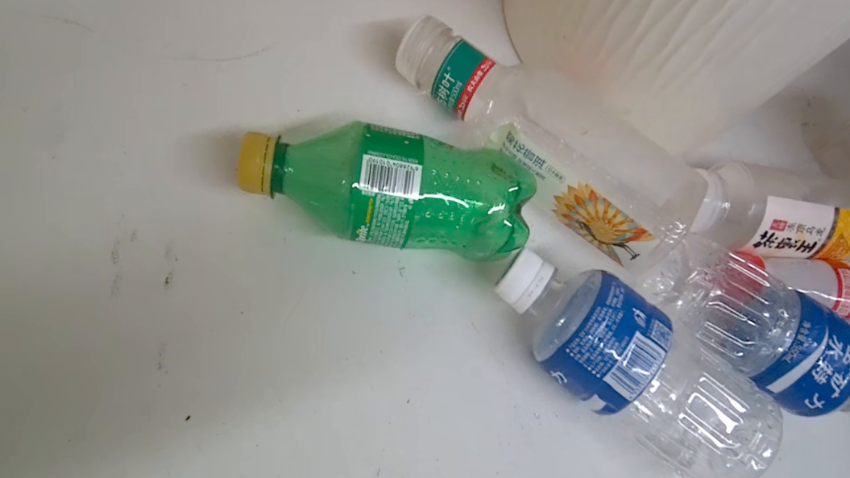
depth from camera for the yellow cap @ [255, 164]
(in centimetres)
27.7
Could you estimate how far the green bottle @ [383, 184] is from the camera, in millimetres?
275
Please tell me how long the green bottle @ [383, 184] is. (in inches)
6.0
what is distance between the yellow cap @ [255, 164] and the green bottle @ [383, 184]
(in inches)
2.7
